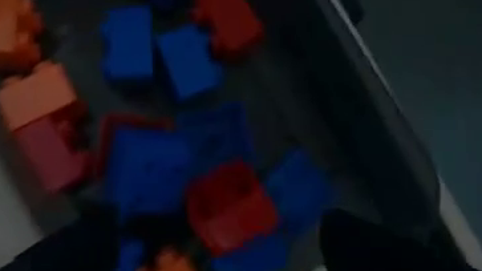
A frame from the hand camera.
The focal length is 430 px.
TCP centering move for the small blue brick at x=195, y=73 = 5 mm left; 19 mm up
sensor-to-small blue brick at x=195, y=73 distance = 198 mm
